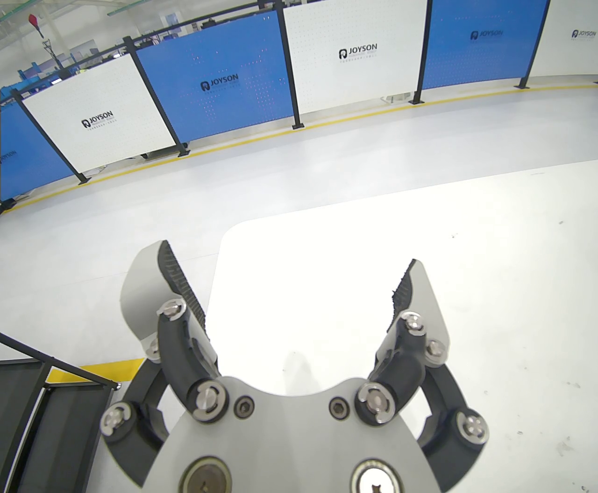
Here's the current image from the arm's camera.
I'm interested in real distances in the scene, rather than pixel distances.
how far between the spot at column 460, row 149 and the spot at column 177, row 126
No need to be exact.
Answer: It's about 2.78 m.
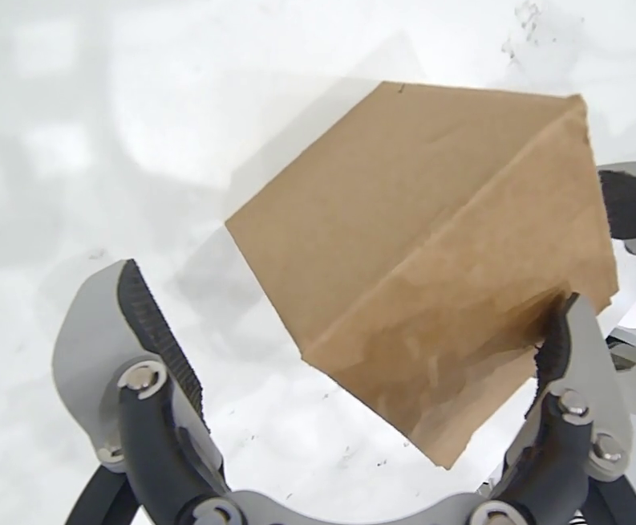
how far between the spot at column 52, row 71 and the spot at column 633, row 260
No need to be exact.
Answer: It's about 0.37 m.
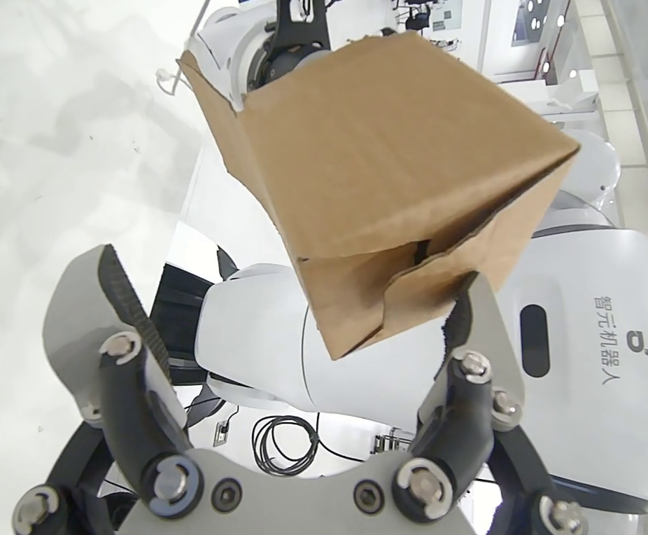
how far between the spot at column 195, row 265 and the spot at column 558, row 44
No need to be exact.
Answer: It's about 7.30 m.
